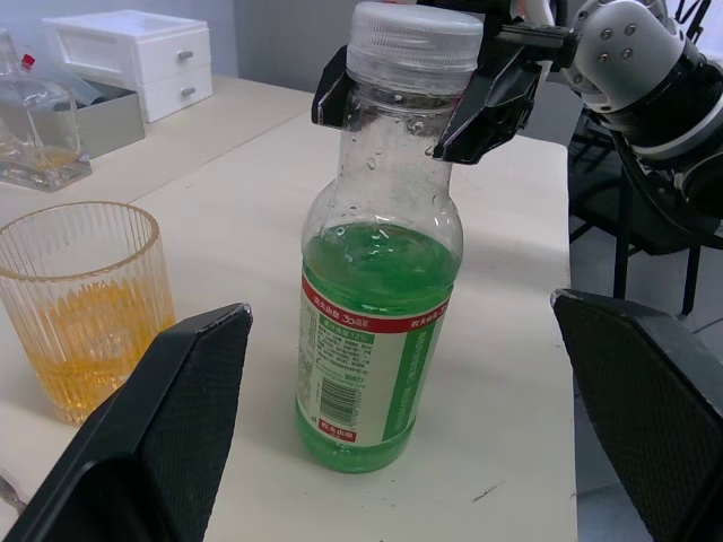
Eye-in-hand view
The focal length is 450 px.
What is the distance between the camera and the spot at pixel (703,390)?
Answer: 6.1 cm.
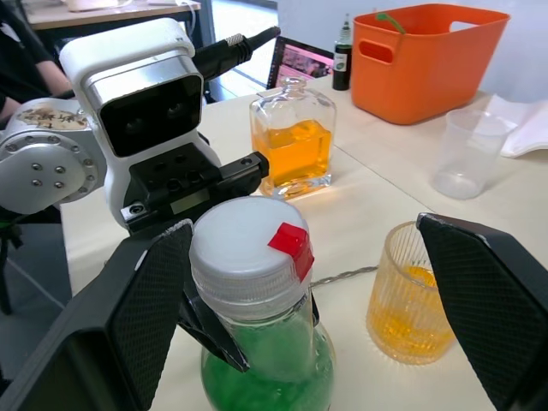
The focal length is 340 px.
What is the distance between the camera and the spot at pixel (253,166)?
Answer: 16.9 cm.
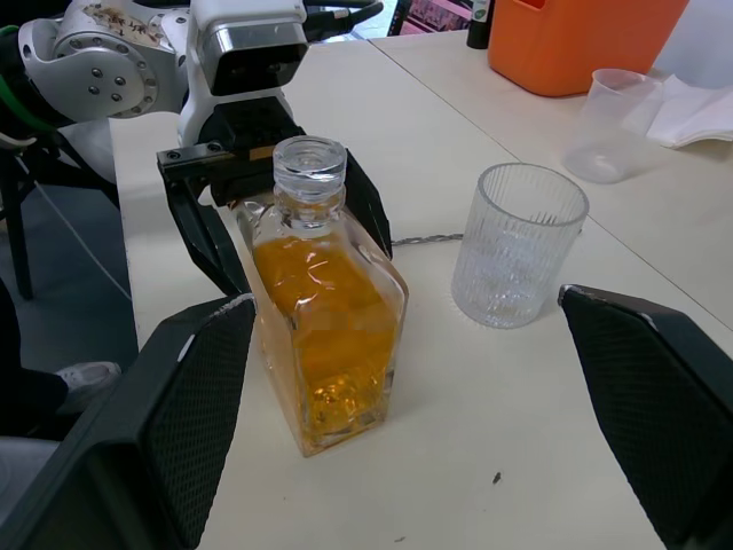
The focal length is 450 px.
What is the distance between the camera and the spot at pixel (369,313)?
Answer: 18.3 cm.
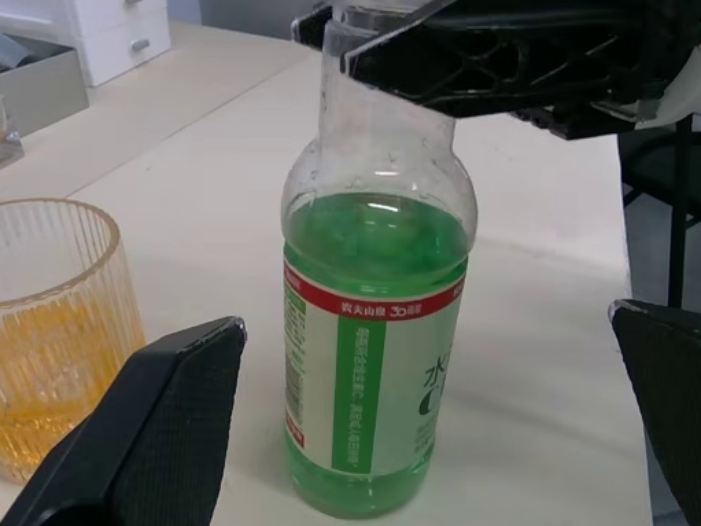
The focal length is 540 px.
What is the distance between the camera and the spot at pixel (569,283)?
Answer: 34.7 cm.
